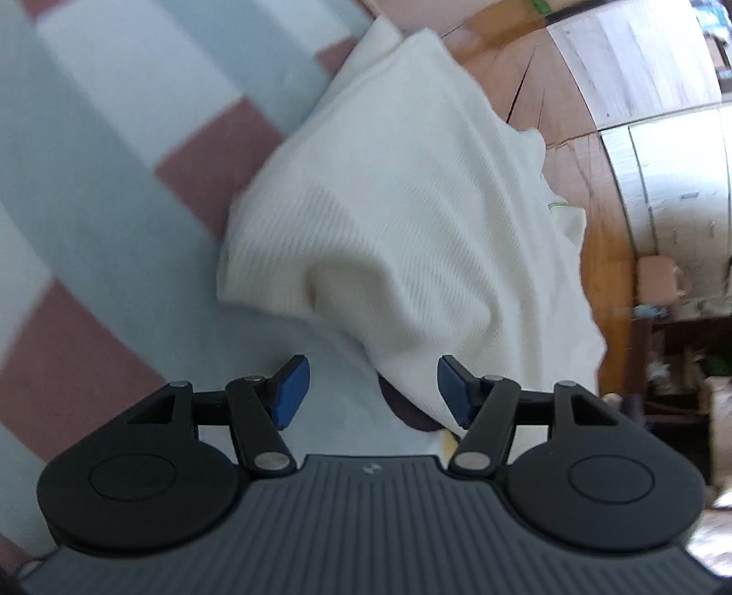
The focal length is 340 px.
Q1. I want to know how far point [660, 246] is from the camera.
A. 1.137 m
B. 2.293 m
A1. A. 1.137 m

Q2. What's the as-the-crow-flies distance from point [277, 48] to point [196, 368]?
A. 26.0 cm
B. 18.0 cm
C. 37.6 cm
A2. B. 18.0 cm

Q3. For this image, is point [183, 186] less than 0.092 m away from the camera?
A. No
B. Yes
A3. A. No

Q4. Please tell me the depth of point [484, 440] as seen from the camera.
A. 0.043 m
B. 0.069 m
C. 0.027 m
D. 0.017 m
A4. B. 0.069 m

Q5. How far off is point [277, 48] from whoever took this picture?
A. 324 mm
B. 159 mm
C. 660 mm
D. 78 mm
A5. B. 159 mm

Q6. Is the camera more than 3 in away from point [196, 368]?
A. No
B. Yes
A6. B. Yes

